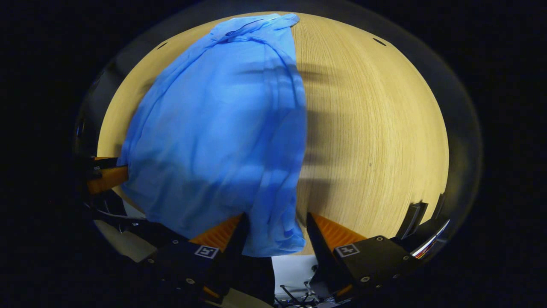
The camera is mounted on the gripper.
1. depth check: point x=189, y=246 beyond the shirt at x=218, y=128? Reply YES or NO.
NO
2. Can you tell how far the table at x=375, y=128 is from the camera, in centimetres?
about 13.1 centimetres
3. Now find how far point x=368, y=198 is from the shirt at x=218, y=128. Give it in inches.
about 7.4 inches
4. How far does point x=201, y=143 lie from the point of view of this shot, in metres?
about 0.134 metres
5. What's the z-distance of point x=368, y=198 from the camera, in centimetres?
about 12.4 centimetres
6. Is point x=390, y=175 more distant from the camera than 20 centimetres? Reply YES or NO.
NO
